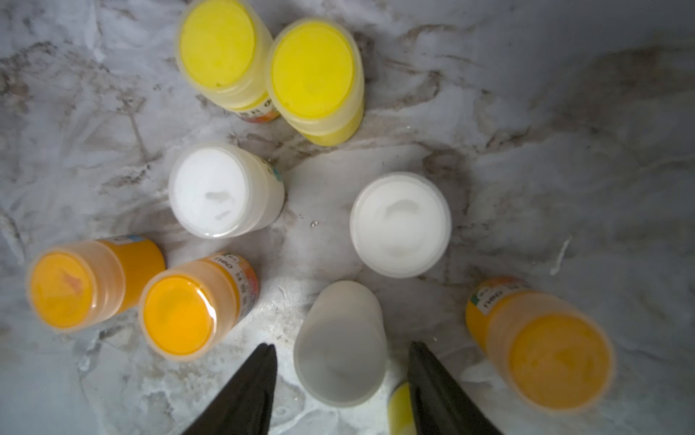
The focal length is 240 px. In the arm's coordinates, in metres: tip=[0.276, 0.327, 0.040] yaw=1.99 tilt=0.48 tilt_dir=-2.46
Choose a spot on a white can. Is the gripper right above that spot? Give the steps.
White can: at (340, 323)
Spot straight below the gripper: (343, 355)
Gap right in the image ~ 0.000 m
Gap up in the image ~ 0.015 m
Image right, in the arm's axes = (cos(yaw), sin(yaw)) = (cos(1.99), sin(1.99)) = (-0.407, 0.913)
Image up, in the arm's axes = (-sin(yaw), cos(yaw)) = (-0.913, -0.407)
Move = gap right * image right + gap up * image up = 0.000 * (-0.407, 0.913) + 0.015 * (-0.913, -0.407) = (-0.014, -0.006) m
Target = tip + move = (0.276, 0.327) + (-0.014, -0.006) = (0.262, 0.321) m
Distance to move = sqrt((-0.014)**2 + (-0.006)**2) = 0.015 m
Lined up (within 0.02 m)? 0.015 < 0.02, so yes
